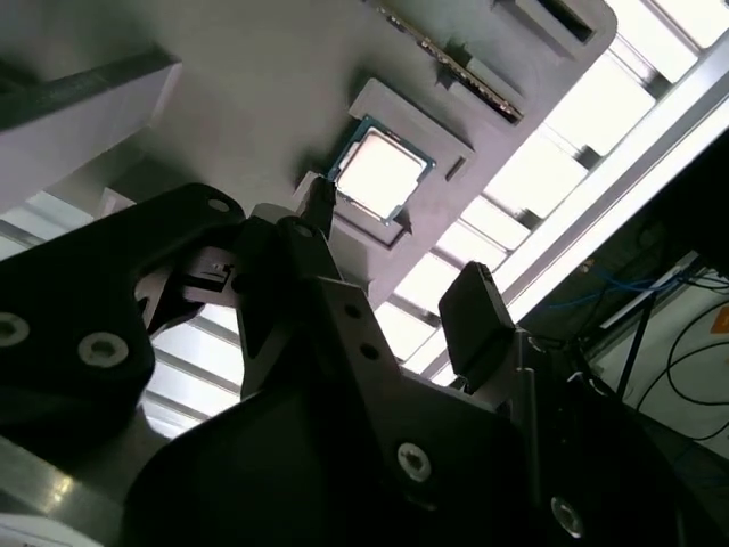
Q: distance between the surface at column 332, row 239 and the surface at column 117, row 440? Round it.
18 centimetres
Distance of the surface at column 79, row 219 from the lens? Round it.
23 centimetres
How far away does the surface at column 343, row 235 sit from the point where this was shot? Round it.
23 centimetres
